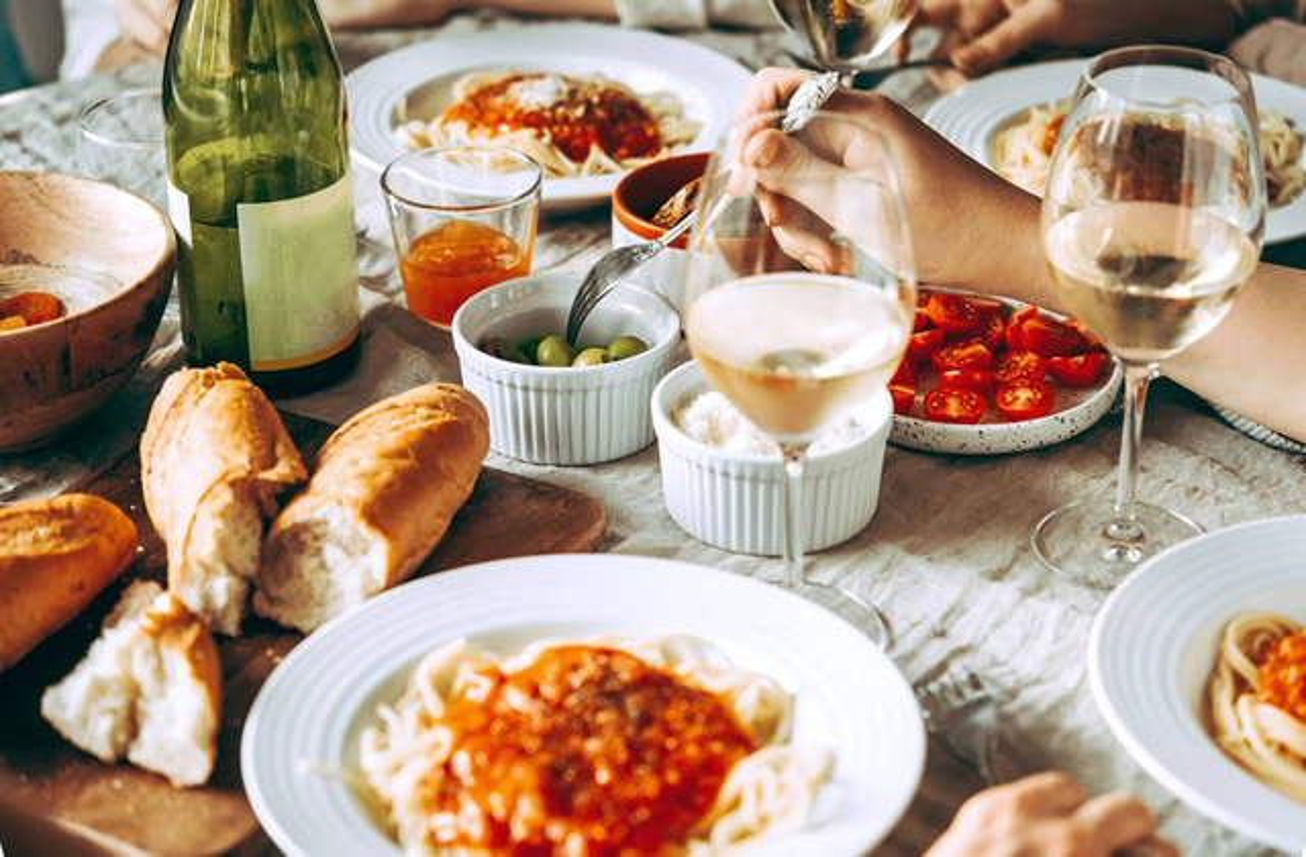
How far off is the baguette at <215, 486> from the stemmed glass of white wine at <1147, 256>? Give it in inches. 15.3
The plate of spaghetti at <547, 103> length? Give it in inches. 9.4
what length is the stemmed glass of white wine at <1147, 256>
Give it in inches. 8.3
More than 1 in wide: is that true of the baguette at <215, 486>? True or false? True
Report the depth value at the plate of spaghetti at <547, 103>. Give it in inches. 53.3
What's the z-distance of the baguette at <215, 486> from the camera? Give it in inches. 36.5
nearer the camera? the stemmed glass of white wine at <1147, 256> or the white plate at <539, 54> stemmed glass of white wine
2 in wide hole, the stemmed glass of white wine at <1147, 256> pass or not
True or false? False
